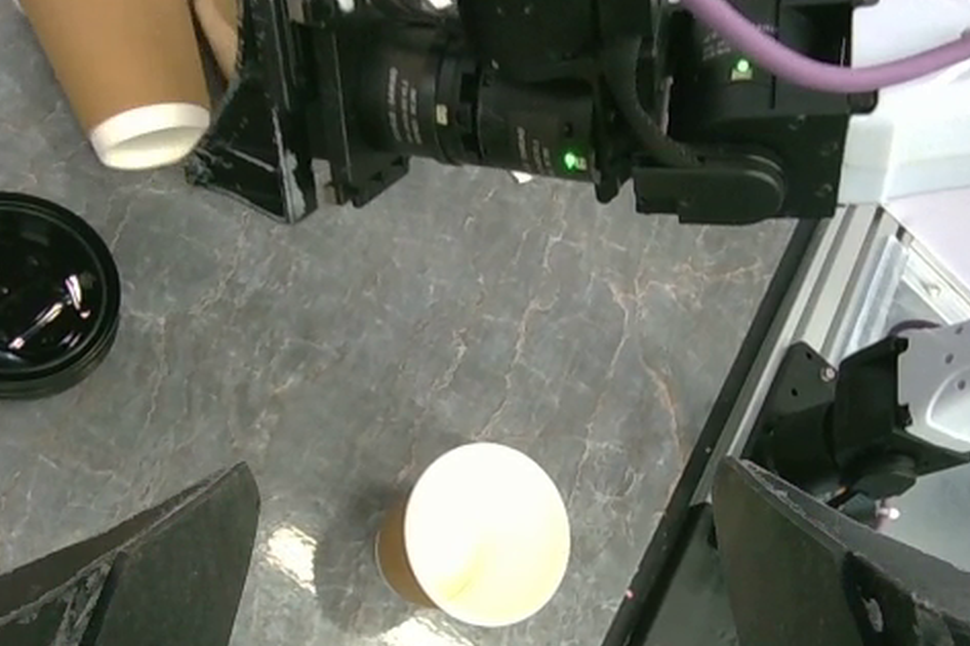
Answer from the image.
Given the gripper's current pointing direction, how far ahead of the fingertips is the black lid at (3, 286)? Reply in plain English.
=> About 193 mm along the axis.
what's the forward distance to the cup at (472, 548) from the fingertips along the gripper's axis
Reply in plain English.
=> 147 mm ahead.
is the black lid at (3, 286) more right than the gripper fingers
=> no
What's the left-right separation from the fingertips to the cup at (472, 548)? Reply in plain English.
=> Maybe 9 mm left.
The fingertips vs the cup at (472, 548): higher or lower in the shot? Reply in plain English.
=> The fingertips are higher in the shot.
